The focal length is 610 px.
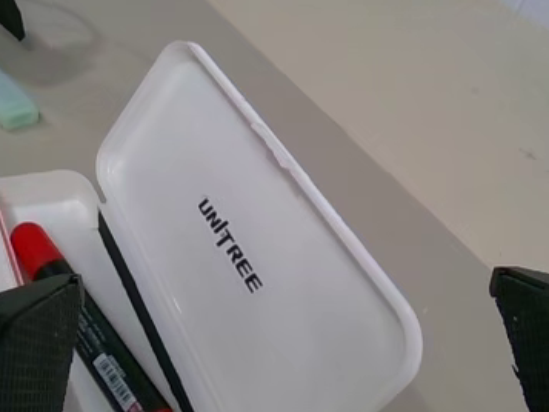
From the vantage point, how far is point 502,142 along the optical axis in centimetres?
52.1

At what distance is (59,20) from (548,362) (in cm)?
47.6

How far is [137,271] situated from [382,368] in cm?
14.0

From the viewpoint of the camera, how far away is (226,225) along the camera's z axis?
265 mm

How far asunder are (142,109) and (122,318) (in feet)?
0.362

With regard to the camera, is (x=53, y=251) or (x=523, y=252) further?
(x=523, y=252)

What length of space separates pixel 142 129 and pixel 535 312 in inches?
10.14

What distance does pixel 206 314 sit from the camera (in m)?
0.265

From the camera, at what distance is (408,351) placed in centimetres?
19.8

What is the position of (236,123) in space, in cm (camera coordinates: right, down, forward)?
(-1.7, -3.6, 27.0)

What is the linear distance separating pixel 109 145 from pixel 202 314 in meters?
0.115

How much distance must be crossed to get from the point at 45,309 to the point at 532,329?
7.0 cm

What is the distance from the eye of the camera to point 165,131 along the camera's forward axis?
305mm

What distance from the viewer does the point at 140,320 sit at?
0.909ft

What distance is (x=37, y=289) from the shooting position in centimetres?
8.7

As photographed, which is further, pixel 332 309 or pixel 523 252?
pixel 523 252

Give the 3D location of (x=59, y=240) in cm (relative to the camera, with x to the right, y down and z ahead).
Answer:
(-11.0, 1.8, 30.5)

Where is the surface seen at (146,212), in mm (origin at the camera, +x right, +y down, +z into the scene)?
(-64, 4, 305)

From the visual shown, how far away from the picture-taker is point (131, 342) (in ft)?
0.878

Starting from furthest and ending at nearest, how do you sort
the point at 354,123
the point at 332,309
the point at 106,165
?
1. the point at 354,123
2. the point at 106,165
3. the point at 332,309

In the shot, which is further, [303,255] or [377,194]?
[377,194]

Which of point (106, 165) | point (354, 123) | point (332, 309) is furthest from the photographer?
point (354, 123)

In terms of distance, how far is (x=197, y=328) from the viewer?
0.878 ft
